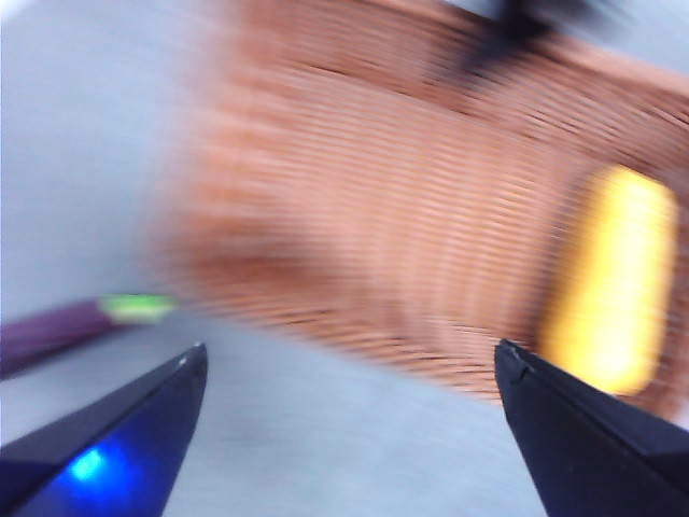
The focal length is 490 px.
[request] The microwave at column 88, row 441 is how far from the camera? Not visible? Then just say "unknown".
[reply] unknown
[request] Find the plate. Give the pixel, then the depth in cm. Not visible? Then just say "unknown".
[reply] unknown
